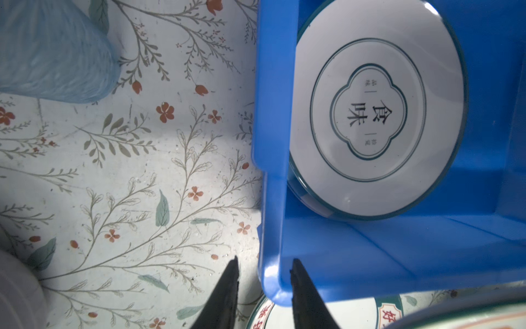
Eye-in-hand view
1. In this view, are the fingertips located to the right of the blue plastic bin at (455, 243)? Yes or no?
No
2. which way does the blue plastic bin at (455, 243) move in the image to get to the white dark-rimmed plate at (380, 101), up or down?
up
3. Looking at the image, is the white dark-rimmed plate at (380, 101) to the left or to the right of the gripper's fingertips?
right
